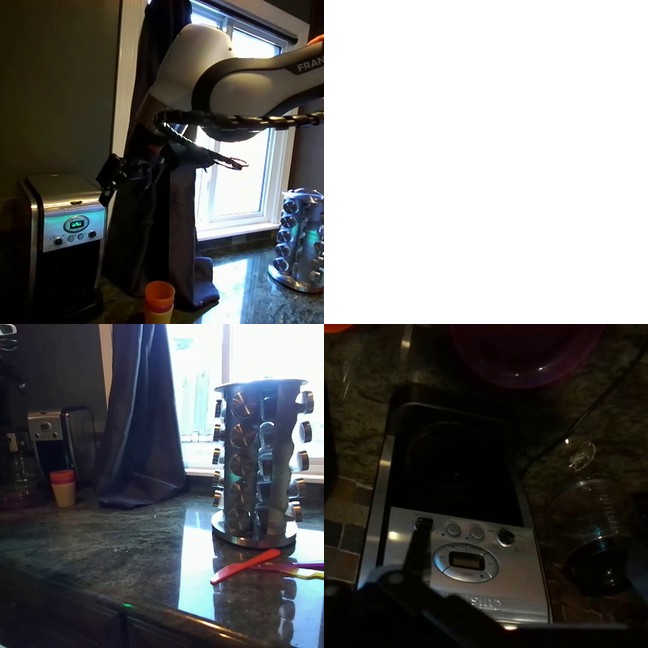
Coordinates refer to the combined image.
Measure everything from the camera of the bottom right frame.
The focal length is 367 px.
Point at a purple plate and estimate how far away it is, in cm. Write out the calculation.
Location: (528, 359)
Opposite edges: (460, 356), (588, 356)
Apparent size = 588 − 460 = 128 px
Actual size ≈ 16.6 cm
Distance from the camera = focal length × actual size / apparent size = 367 × 16.6 / 128 = 47.6 cm
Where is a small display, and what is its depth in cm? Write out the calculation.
Location: (466, 560)
Opposite edges: (449, 558), (484, 563)
Apparent size = √((484 − 449)² + (563 − 558)²) = 35 px
Actual size ≈ 3.4 cm
Distance from the camera = focal length × actual size / apparent size = 367 × 3.4 / 35 = 35.7 cm
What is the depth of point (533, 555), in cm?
37.3
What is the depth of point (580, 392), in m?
0.54
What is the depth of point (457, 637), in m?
0.08
